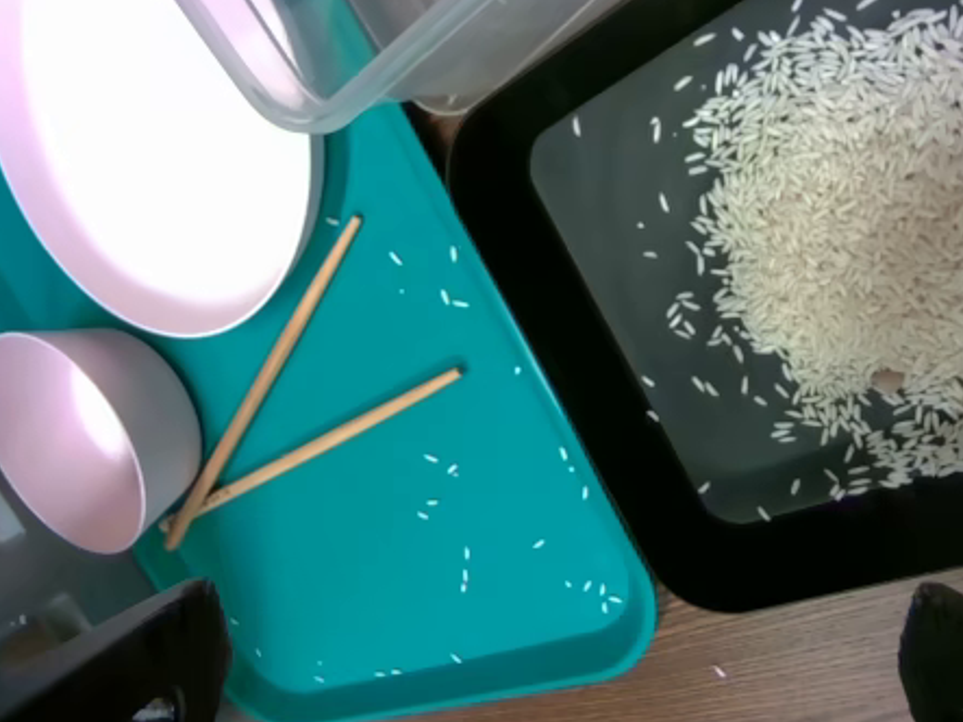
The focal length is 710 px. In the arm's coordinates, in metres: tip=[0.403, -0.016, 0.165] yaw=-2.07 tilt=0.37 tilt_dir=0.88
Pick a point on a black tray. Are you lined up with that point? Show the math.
Black tray: at (666, 533)
Where the gripper would land: (738, 303)
Gap right in the picture ≈ -0.018 m
Gap up in the picture ≈ -0.094 m
Picture right, in the arm's axes = (cos(yaw), sin(yaw)) = (cos(-2.07), sin(-2.07)) = (-0.479, -0.878)
Picture up, in the arm's axes = (-sin(yaw), cos(yaw)) = (0.878, -0.479)
Move = gap right · picture right + gap up · picture up = -0.018 · (-0.479, -0.878) + (-0.094) · (0.878, -0.479) = (-0.074, 0.061) m
New position = tip + move = (0.403, -0.016) + (-0.074, 0.061) = (0.329, 0.045) m
Distance to move = √((-0.074)² + 0.061²) = 0.096 m
Lined up (within 0.02 m)? 0.096 ≥ 0.02, so no
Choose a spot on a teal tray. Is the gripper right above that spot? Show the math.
Teal tray: at (459, 514)
Where the gripper would land: (738, 303)
Gap right in the picture ≈ -0.113 m
Gap up in the picture ≈ -0.112 m
Picture right, in the arm's axes = (cos(yaw), sin(yaw)) = (cos(-2.07), sin(-2.07)) = (-0.479, -0.878)
Picture up, in the arm's axes = (-sin(yaw), cos(yaw)) = (0.878, -0.479)
Move = gap right · picture right + gap up · picture up = -0.113 · (-0.479, -0.878) + (-0.112) · (0.878, -0.479) = (-0.044, 0.153) m
New position = tip + move = (0.403, -0.016) + (-0.044, 0.153) = (0.359, 0.137) m
Distance to move = √((-0.044)² + 0.153²) = 0.159 m
Lined up (within 0.02 m)? 0.159 ≥ 0.02, so no
